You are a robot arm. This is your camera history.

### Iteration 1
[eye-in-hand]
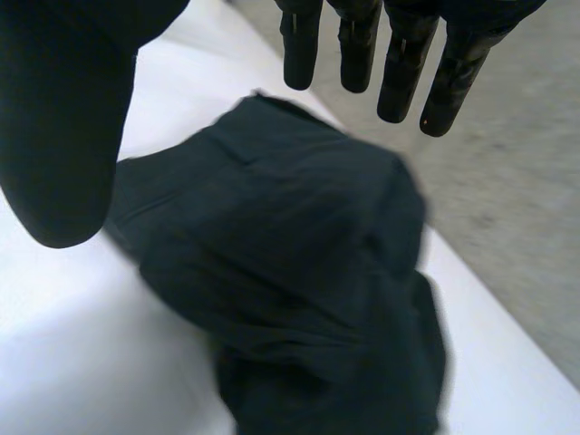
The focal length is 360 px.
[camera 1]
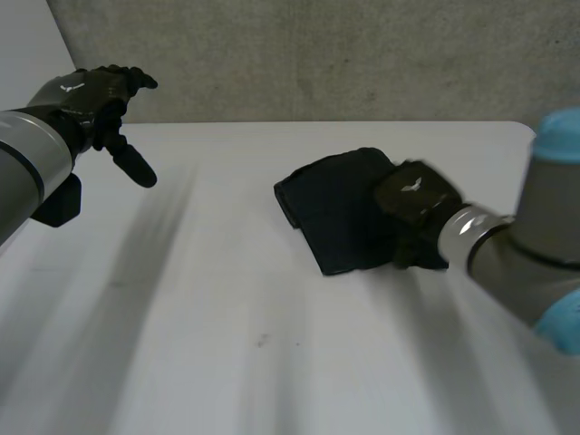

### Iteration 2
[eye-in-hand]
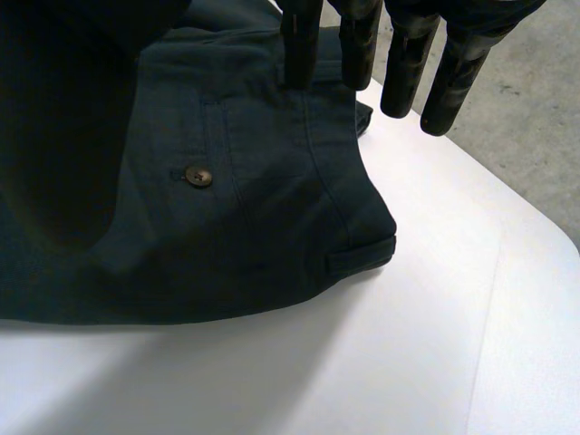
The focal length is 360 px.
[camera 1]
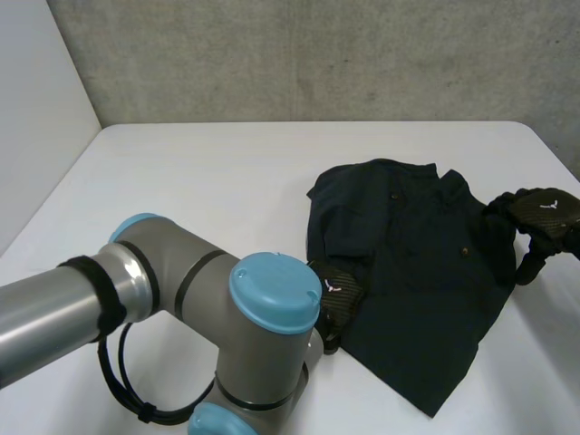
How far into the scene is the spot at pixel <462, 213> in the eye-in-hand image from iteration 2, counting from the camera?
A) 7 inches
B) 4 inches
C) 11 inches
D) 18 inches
D
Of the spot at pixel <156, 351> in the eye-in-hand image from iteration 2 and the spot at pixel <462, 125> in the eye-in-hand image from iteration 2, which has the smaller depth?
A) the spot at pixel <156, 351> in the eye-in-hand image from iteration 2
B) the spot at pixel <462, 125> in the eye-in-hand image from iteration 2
A
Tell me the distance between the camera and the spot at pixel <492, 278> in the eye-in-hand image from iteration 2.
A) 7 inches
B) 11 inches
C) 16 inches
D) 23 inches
C
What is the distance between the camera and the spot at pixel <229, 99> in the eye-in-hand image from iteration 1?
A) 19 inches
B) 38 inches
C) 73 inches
A
